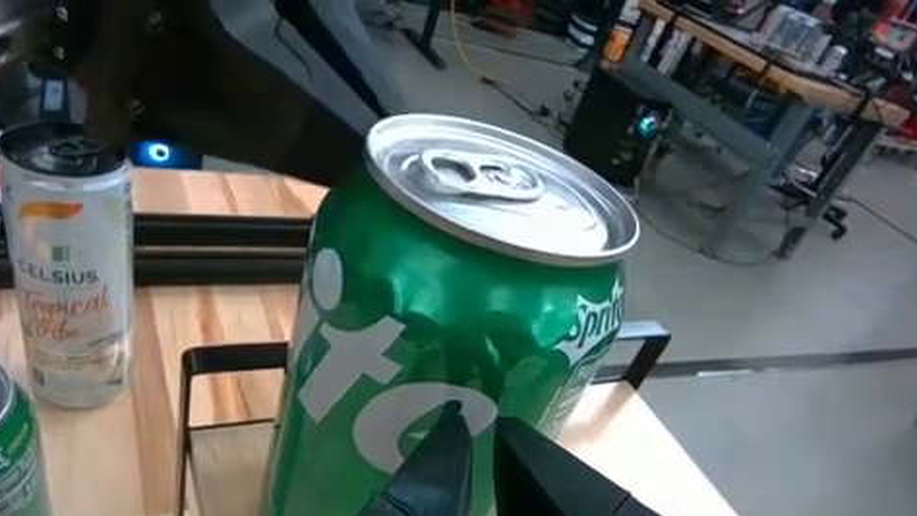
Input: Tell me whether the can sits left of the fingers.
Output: Yes
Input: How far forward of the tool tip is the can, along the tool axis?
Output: 0.5 inches
